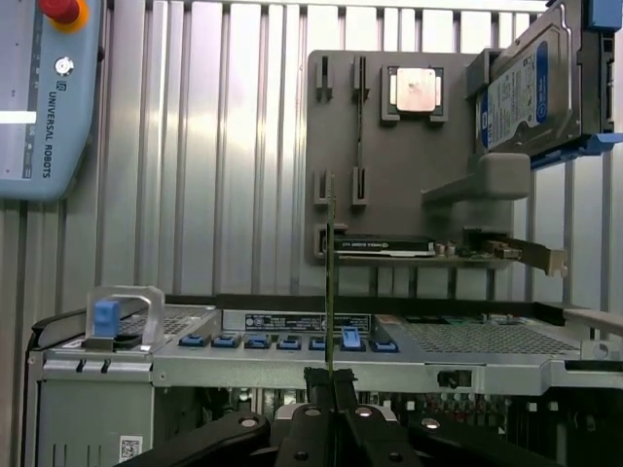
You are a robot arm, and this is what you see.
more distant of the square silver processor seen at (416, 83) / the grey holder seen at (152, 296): The square silver processor.
